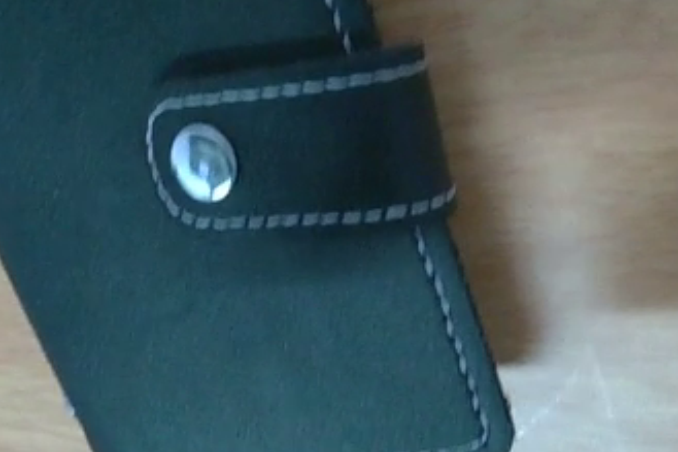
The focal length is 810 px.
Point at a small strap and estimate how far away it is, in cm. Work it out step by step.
Location: (330, 141)
Opposite edges: (288, 65), (307, 226)
Apparent size = √((307 - 288)² + (226 - 65)²) = 162 px
Real size ≈ 2.0 cm
Distance from the camera = focal length × real size / apparent size = 810 × 2.0 / 162 = 10.0 cm
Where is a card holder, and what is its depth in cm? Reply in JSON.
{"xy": [200, 157], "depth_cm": 10.4}
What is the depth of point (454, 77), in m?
0.108
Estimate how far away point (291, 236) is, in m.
0.107
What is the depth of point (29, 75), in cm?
11.3
